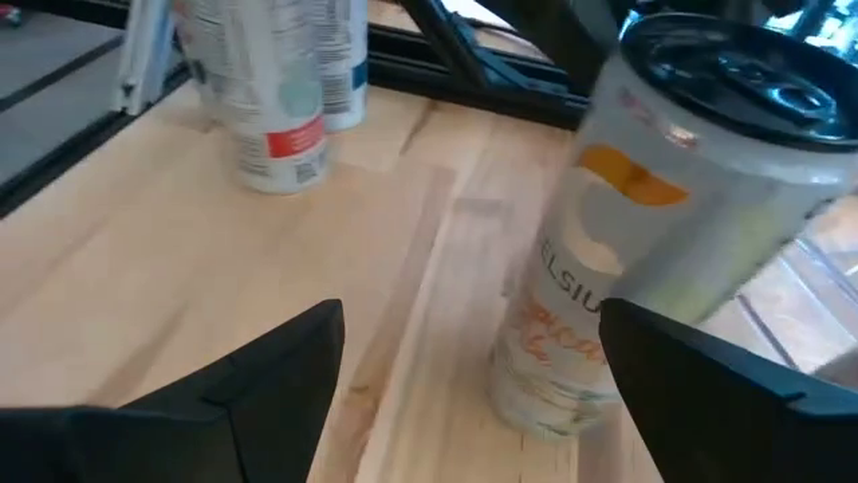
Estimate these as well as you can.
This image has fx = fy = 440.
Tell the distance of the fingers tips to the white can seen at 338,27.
0.214 metres.
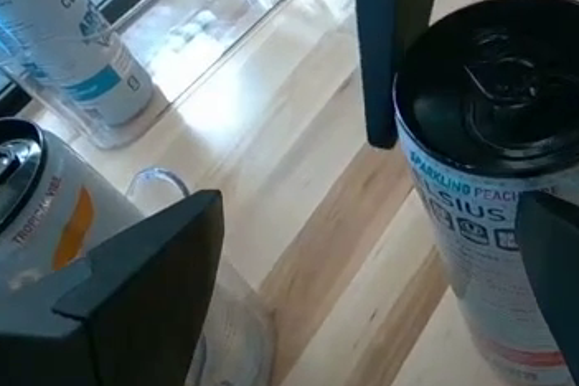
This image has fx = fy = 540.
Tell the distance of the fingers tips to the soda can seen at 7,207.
0.103 metres.
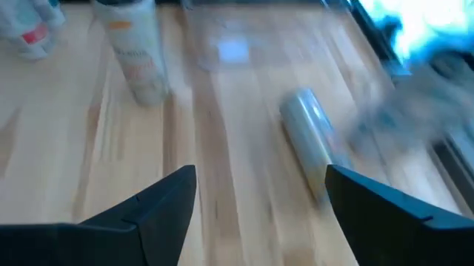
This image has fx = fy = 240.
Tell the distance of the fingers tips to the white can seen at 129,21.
0.220 metres.
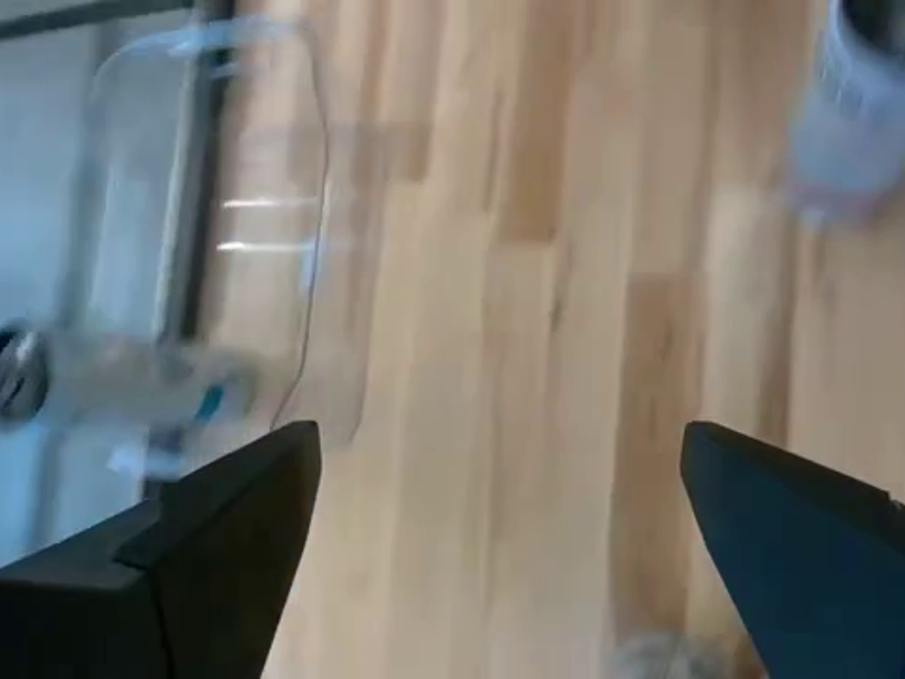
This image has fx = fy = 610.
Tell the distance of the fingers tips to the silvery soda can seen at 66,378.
0.273 metres.
